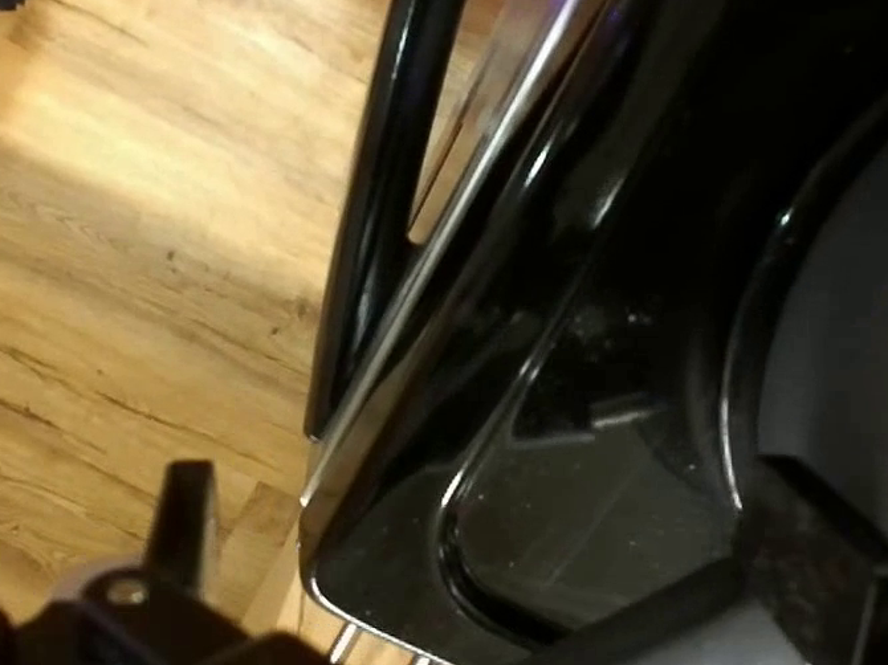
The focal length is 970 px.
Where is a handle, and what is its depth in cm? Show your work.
Pixel: (383, 217)
Endpoints: (351, 170), (417, 185)
Apparent size = sqrt((417 - 351)^2 + (185 - 170)^2) = 68 px
Real size ≈ 2.1 cm
Distance = focal length * real size / apparent size = 970 * 2.1 / 68 = 30.0 cm
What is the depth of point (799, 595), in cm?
14.3
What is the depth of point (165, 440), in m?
1.221
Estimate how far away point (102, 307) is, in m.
1.169
